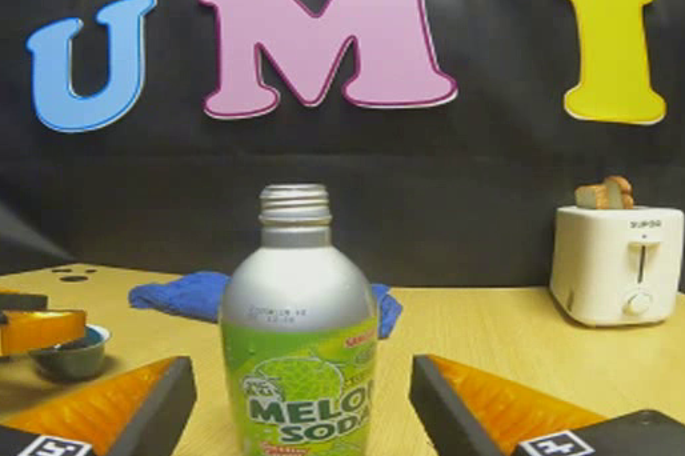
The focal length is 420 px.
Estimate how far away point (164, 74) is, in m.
0.607
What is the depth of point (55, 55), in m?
0.650
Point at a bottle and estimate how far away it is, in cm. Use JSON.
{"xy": [300, 314], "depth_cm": 14.3}
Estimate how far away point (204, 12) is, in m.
0.570
